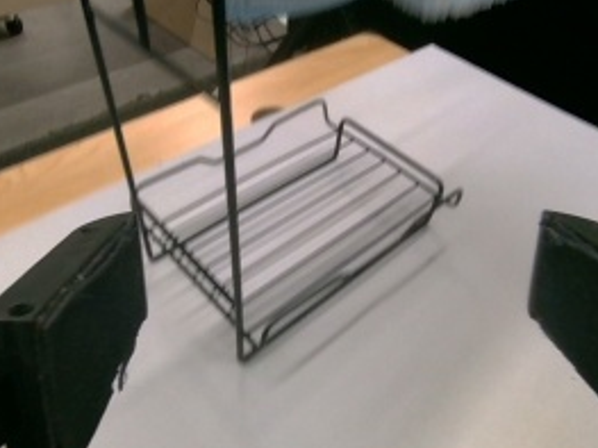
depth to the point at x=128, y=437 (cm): 27.5
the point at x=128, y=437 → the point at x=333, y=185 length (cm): 25.4
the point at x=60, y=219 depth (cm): 38.0
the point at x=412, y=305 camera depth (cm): 35.4
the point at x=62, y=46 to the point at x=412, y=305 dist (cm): 181.7
